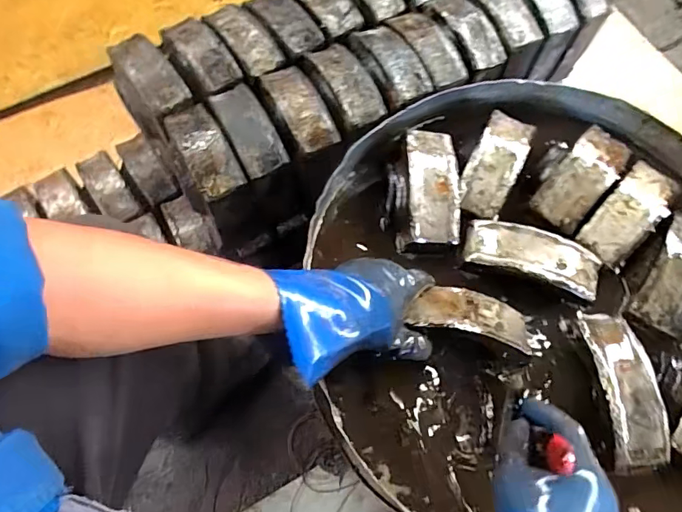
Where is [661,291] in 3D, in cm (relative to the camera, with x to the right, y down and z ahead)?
(36.2, 4.0, 54.5)

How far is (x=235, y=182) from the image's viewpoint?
63.6 centimetres

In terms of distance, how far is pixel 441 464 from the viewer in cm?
50.6

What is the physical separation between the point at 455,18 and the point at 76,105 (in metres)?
0.812

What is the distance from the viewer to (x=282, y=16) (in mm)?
728

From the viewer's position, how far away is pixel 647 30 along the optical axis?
1.250 m

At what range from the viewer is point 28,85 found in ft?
3.474

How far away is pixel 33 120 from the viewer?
1041mm

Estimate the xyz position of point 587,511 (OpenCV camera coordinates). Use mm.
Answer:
(172, 178, 336)

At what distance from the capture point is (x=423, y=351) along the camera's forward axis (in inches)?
20.23

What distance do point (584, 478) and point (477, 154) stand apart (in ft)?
1.263

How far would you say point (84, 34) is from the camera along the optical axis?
1.128 metres

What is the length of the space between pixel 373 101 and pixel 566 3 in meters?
0.388

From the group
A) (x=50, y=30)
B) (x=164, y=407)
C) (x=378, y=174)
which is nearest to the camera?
(x=164, y=407)

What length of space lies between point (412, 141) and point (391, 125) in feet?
0.142

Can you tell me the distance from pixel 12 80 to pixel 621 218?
48.06 inches

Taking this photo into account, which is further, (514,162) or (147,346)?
(514,162)

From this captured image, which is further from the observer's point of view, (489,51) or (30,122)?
(30,122)

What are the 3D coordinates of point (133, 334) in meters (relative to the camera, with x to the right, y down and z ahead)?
(-0.156, 0.059, 0.361)

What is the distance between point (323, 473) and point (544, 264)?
0.490 m

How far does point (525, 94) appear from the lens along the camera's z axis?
25.83 inches

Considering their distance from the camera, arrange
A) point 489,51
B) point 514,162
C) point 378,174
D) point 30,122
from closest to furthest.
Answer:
point 514,162 → point 378,174 → point 489,51 → point 30,122

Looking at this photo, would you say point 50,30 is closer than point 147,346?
No
